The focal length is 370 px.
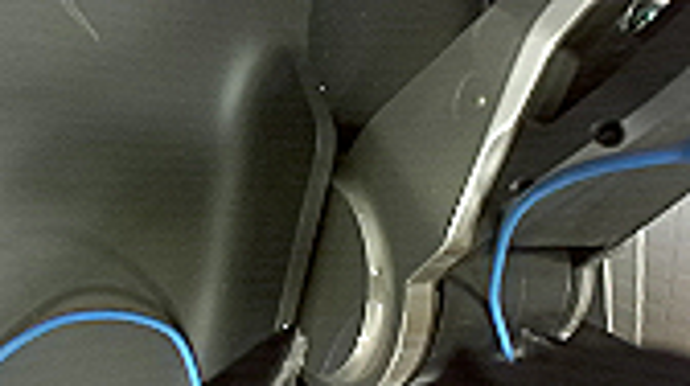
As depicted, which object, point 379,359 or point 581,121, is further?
point 379,359

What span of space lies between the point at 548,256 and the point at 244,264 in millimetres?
166

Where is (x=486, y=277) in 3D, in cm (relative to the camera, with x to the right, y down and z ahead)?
(6.6, 3.4, 16.6)

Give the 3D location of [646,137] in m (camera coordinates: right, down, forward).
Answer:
(0.094, -0.020, 0.113)

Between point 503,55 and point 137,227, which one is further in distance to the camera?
point 137,227

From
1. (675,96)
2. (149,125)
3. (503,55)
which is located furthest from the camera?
(149,125)

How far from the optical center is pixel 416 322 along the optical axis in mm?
150

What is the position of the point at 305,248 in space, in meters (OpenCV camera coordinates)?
(-0.017, 0.022, 0.179)

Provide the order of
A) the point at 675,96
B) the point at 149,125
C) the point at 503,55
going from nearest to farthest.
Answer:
the point at 675,96 → the point at 503,55 → the point at 149,125

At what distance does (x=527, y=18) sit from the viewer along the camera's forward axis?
0.443 feet

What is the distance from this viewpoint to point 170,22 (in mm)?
166

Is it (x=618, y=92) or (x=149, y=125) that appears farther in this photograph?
(x=149, y=125)

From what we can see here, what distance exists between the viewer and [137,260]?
0.176m

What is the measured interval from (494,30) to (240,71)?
118 millimetres

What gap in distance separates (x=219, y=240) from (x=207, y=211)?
0.016 m

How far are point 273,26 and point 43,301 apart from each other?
6.57 inches

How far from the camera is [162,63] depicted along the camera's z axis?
16.8 centimetres

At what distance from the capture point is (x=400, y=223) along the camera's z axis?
0.500 feet

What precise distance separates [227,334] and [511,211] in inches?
6.04

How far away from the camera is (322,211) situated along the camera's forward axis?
0.182 meters

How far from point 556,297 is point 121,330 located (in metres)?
0.230

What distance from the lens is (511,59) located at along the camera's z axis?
0.444 feet

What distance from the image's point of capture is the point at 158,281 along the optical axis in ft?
0.596
